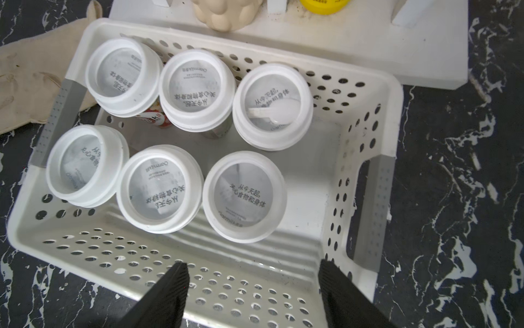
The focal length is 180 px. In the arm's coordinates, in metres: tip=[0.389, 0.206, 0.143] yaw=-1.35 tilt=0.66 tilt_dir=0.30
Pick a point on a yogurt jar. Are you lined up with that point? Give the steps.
Yogurt jar: at (244, 202)
Going straight down, the gripper lands at: (262, 234)
Gap right in the picture ≈ -0.013 m
Gap up in the picture ≈ 0.035 m
Picture right, in the arm's axes = (cos(yaw), sin(yaw)) = (cos(-1.35), sin(-1.35)) = (0.219, -0.976)
Picture up, in the arm's axes = (-sin(yaw), cos(yaw)) = (0.976, 0.219)
Move = gap right × picture right + gap up × picture up = -0.013 × (0.219, -0.976) + 0.035 × (0.976, 0.219) = (0.031, 0.020) m
New position = tip + move = (0.389, 0.206) + (0.031, 0.020) = (0.420, 0.226) m
Length of the move = √(0.031² + 0.020²) = 0.037 m
Lined up (within 0.02 m)? 0.037 ≥ 0.02, so no
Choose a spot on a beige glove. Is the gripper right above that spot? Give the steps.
Beige glove: at (39, 75)
Going straight down, the gripper lands at: (262, 234)
Gap right in the picture ≈ -0.322 m
Gap up in the picture ≈ 0.203 m
Picture right, in the arm's axes = (cos(yaw), sin(yaw)) = (cos(-1.35), sin(-1.35)) = (0.219, -0.976)
Picture up, in the arm's axes = (-sin(yaw), cos(yaw)) = (0.976, 0.219)
Move = gap right × picture right + gap up × picture up = -0.322 × (0.219, -0.976) + 0.203 × (0.976, 0.219) = (0.128, 0.359) m
New position = tip + move = (0.389, 0.206) + (0.128, 0.359) = (0.517, 0.565) m
Length of the move = √(0.128² + 0.359²) = 0.381 m
Lined up (within 0.02 m)? 0.381 ≥ 0.02, so no
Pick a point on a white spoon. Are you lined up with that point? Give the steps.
White spoon: at (282, 111)
Going straight down, the gripper lands at: (262, 234)
Gap right in the picture ≈ 0.020 m
Gap up in the picture ≈ 0.107 m
Picture right, in the arm's axes = (cos(yaw), sin(yaw)) = (cos(-1.35), sin(-1.35)) = (0.219, -0.976)
Picture up, in the arm's axes = (-sin(yaw), cos(yaw)) = (0.976, 0.219)
Move = gap right × picture right + gap up × picture up = 0.020 × (0.219, -0.976) + 0.107 × (0.976, 0.219) = (0.109, 0.004) m
New position = tip + move = (0.389, 0.206) + (0.109, 0.004) = (0.498, 0.210) m
Length of the move = √(0.109² + 0.004²) = 0.109 m
Lined up (within 0.02 m)? 0.109 ≥ 0.02, so no
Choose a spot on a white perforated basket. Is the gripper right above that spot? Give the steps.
White perforated basket: at (253, 283)
Going straight down, the gripper lands at: (262, 234)
Gap right in the picture ≈ -0.008 m
Gap up in the picture ≈ -0.042 m
Picture right, in the arm's axes = (cos(yaw), sin(yaw)) = (cos(-1.35), sin(-1.35)) = (0.219, -0.976)
Picture up, in the arm's axes = (-sin(yaw), cos(yaw)) = (0.976, 0.219)
Move = gap right × picture right + gap up × picture up = -0.008 × (0.219, -0.976) + (-0.042) × (0.976, 0.219) = (-0.043, -0.001) m
New position = tip + move = (0.389, 0.206) + (-0.043, -0.001) = (0.346, 0.205) m
Length of the move = √((-0.043)² + (-0.001)²) = 0.043 m
Lined up (within 0.02 m)? 0.043 ≥ 0.02, so no
